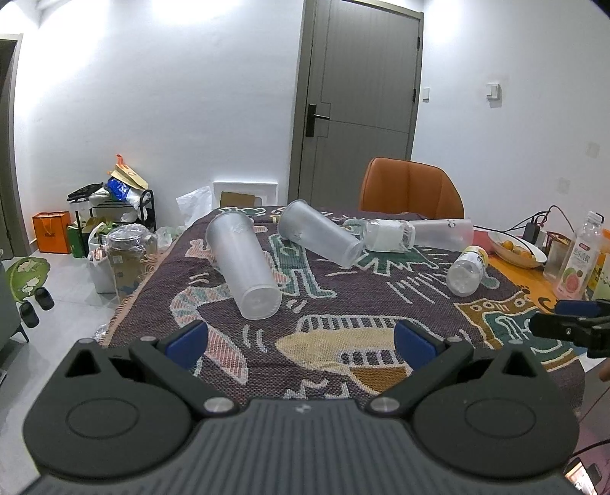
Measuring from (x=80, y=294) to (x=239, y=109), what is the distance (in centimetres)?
157.7

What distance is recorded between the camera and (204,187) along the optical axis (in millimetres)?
1745

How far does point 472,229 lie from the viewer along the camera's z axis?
54.3 centimetres

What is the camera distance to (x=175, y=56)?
55.89 inches

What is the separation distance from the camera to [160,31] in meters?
1.306

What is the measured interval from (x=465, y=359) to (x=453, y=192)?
45.02 inches

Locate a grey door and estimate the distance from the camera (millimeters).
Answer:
[362, 95], 1688 millimeters

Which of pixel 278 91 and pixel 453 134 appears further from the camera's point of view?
pixel 278 91

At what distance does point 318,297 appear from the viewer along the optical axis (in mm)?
405

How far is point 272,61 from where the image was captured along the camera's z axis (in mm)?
1530

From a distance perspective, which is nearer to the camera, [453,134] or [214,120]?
[453,134]

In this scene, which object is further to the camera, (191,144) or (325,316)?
(191,144)

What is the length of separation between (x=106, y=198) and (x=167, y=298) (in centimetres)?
174.7

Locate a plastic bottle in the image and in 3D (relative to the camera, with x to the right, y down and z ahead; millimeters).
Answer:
[467, 270], at (271, 27, 410)

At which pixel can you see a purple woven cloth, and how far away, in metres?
[343,301], 0.402 metres

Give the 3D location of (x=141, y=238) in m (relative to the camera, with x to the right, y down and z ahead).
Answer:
(-0.819, -0.083, 1.280)

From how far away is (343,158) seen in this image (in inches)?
73.68

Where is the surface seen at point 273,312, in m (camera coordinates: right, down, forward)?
(-0.037, 0.072, 0.351)

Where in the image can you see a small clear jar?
[389, 235]

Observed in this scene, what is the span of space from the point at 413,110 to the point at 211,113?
55.33 inches

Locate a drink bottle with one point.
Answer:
(580, 259)

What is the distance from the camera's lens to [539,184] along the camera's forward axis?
804mm

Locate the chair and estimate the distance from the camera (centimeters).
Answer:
(412, 189), 106.1 centimeters
